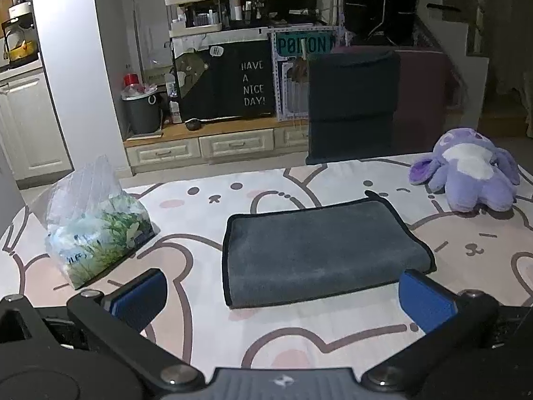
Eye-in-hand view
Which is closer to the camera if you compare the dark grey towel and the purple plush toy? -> the dark grey towel
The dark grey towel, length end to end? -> 0.30 m
